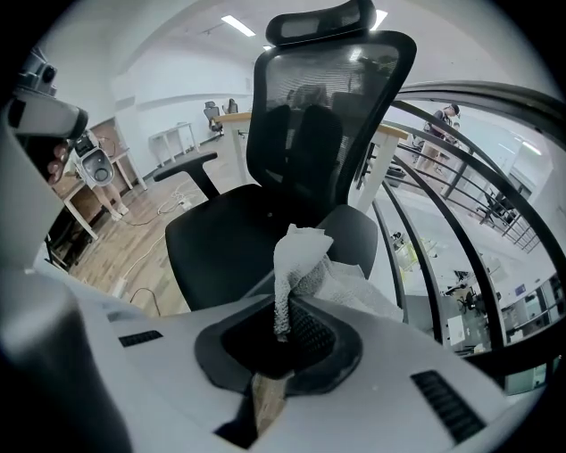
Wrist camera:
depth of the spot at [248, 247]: 37.8cm.
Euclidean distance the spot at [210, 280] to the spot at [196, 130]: 433.0cm.
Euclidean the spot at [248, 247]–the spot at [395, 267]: 64.3cm.
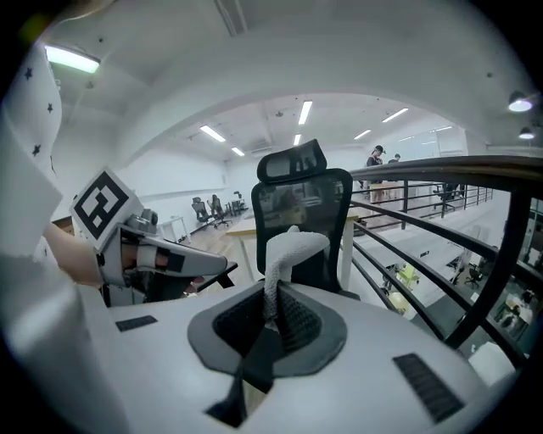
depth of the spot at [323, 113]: 308.8cm.
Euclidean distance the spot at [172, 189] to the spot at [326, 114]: 517.6cm.
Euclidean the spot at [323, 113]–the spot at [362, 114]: 135.3cm.
